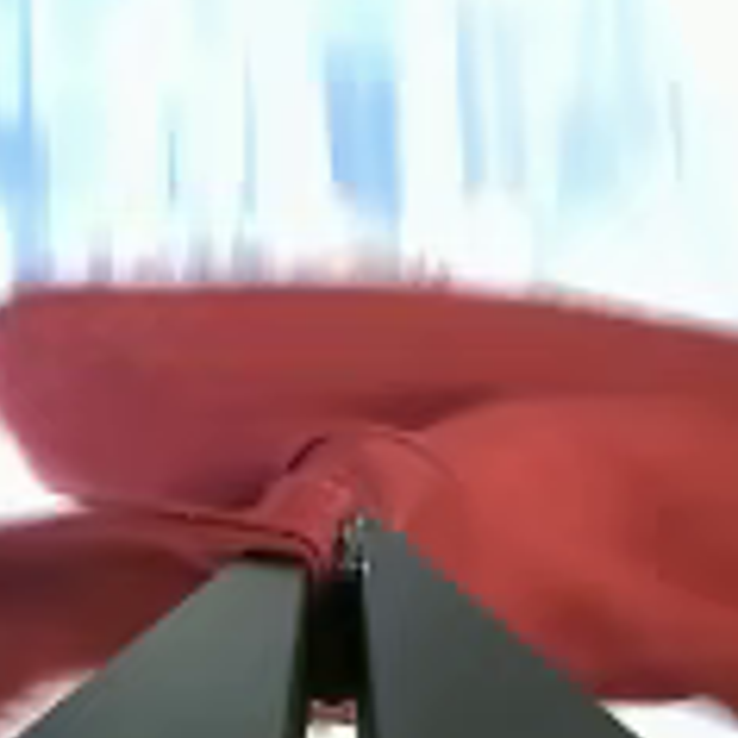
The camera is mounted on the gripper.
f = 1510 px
Estimate, in the real 3D scene, the distance from the point at [528, 103] to the point at [96, 209].
28.6 centimeters

Report the depth value at the point at [96, 209].
56.0 centimeters

What's the depth to the point at [428, 103]?
70.9 centimeters

How far apart, point to point, are the point at [284, 115] and the point at [622, 159]?
24.7 centimeters

How far are the point at [634, 96] and the point at [159, 115] from each other?
34.0 centimeters

